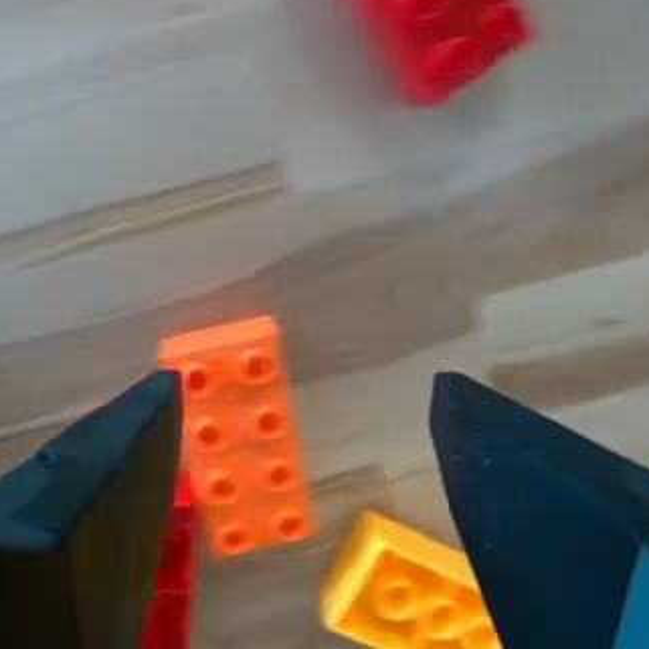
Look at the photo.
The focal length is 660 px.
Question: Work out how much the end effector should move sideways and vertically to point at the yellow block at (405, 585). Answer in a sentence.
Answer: I'd say 1.4 in right and 3.9 in down.

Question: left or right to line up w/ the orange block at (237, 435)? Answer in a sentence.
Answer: It's left for the orange block at (237, 435).

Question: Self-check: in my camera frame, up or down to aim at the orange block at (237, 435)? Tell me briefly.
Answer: Needs to go down.

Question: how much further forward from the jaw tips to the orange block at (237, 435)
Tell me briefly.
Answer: About 2.5 in, forward only.

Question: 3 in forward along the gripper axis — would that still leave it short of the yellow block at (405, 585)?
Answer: No.

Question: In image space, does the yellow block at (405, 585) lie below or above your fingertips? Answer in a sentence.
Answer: In the picture, the yellow block at (405, 585) is below the fingertips.

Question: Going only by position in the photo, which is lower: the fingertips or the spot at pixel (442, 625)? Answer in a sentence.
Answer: In the photo, the spot at pixel (442, 625) appears lower than the fingertips.

